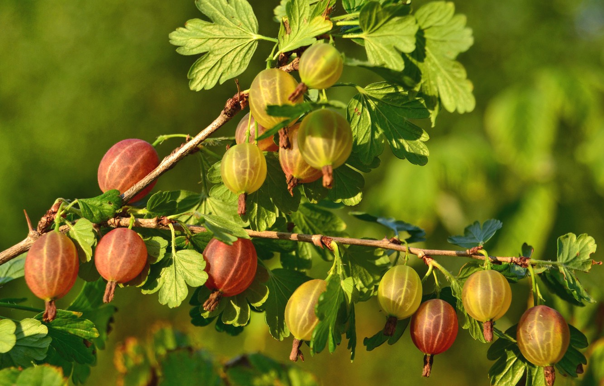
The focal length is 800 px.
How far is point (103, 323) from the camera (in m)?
0.296
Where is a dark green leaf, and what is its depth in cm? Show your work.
Position in the image: (476, 234)
Opposite edges: (450, 243), (502, 223)
Apparent span = √((502 - 450)² + (243 - 223)²) = 56 px
Actual span ≈ 1.9 cm
Depth = focal length × actual span / apparent span = 800 × 1.9 / 56 = 27.1 cm
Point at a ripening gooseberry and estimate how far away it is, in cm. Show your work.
Position in the image: (51, 270)
Opposite edges: (46, 320), (55, 232)
Apparent span = √((55 - 46)² + (320 - 232)²) = 88 px
Actual span ≈ 2.5 cm
Depth = focal length × actual span / apparent span = 800 × 2.5 / 88 = 22.7 cm
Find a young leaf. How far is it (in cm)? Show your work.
Position in the image: (387, 123)
Opposite edges: (354, 96), (427, 155)
Apparent span = √((427 - 354)² + (155 - 96)²) = 94 px
Actual span ≈ 2.9 cm
Depth = focal length × actual span / apparent span = 800 × 2.9 / 94 = 24.7 cm
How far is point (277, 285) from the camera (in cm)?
25.9
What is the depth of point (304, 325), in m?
0.230
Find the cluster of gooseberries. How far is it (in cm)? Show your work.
Position in the image: (295, 138)
Opposite edges: (238, 213), (337, 52)
Apparent span = √((337 - 238)² + (213 - 52)²) = 189 px
Actual span ≈ 5.4 cm
Depth = focal length × actual span / apparent span = 800 × 5.4 / 189 = 22.9 cm
